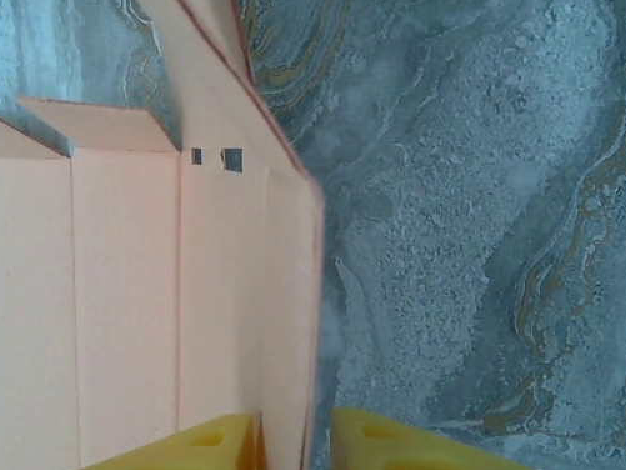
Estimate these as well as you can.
### How far would I have to move to get from point column 506, row 75 to point column 494, row 216 in a straight line, in millimeters? Number only.
50

### Which sits in front relative to the camera, point column 80, row 154 or point column 308, row 399?
point column 308, row 399

### For this image, is point column 365, row 213 less than 380 mm away from the camera? (Y/N)
Y

### distance from camera to point column 494, row 216, in millimeters? Number only.
185

